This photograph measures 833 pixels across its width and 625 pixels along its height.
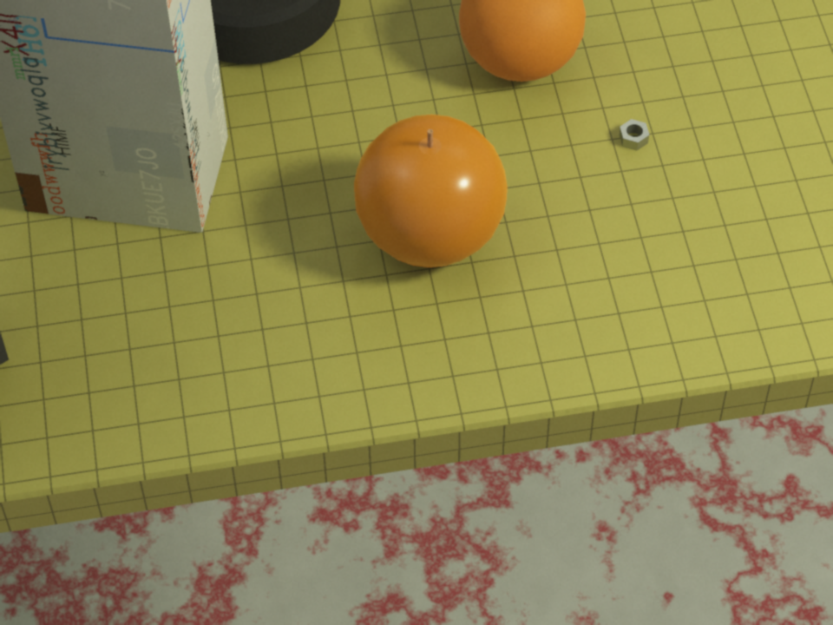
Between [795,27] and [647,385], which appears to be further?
[795,27]

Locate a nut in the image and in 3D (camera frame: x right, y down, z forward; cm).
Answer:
[636,129], at (10.7, -8.9, 102.1)

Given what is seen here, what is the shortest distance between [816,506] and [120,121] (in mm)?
1095

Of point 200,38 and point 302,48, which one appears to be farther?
point 302,48

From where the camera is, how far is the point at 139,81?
2.971ft

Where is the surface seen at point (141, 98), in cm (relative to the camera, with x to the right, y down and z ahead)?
(-12.0, -9.3, 91.5)

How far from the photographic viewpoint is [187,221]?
984 mm

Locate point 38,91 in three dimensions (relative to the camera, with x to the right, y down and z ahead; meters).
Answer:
(-0.166, -0.097, 0.922)

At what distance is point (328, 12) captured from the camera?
3.443 ft

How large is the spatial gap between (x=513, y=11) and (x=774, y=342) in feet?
0.659

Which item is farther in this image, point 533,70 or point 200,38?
point 533,70

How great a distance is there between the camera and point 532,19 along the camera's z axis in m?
0.999

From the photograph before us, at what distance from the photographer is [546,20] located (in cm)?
100.0

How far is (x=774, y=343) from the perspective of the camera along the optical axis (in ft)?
3.123

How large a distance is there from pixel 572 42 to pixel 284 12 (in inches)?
5.57

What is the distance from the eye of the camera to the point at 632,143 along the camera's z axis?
3.326 feet

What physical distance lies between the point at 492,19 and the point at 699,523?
37.36 inches

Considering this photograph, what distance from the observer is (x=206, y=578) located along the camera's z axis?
1.839 meters
